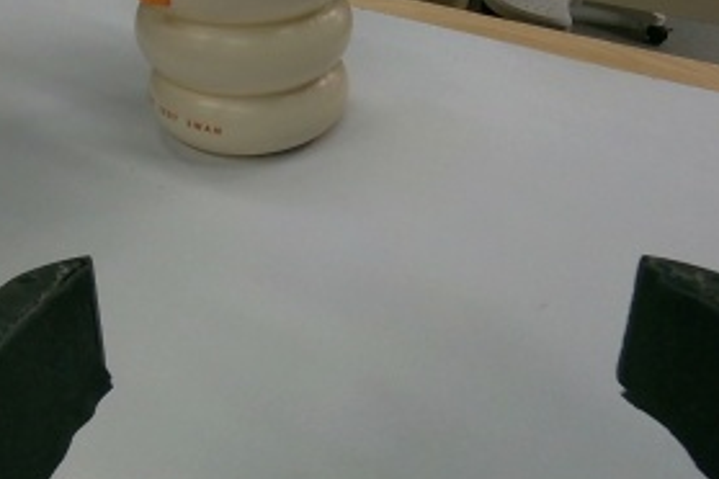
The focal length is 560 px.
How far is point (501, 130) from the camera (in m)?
0.297
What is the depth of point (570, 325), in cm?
20.2
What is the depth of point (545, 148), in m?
0.285
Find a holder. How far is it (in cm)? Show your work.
Location: (243, 50)
Endpoints: (140, 45), (346, 45)
Span in the image = 346 − 140 = 206 px
Physical span ≈ 9.3 cm
Depth = focal length × physical span / span in the image = 560 × 9.3 / 206 = 25.3 cm
